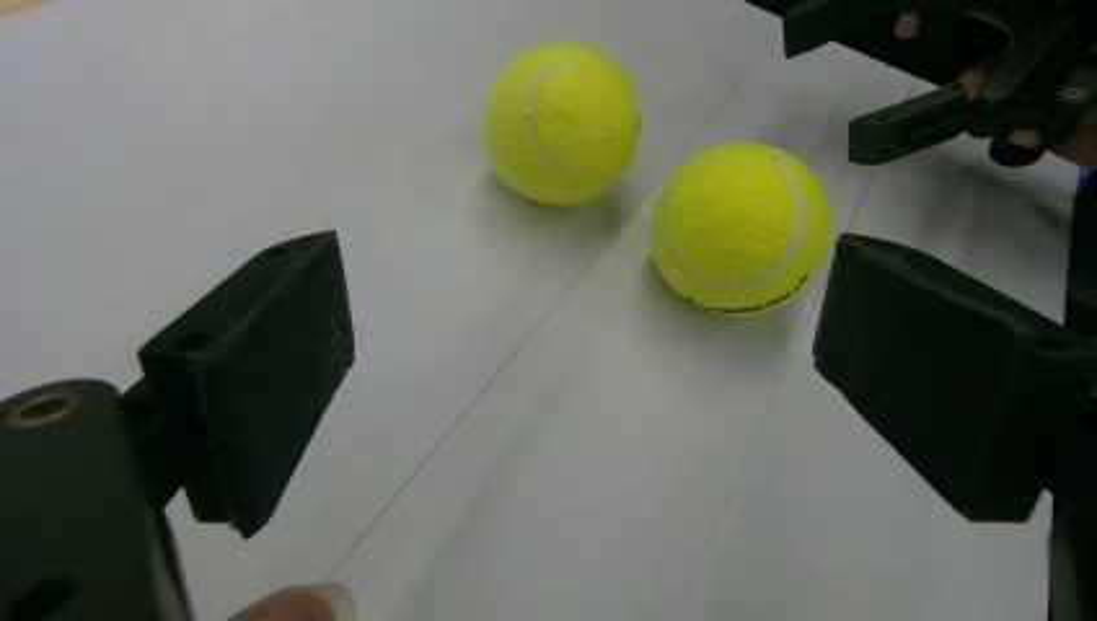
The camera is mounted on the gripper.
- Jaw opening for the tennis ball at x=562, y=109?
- I'd estimate 6.1 centimeters.
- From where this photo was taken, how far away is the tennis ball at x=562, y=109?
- It's roughly 20.9 centimeters from the lens.
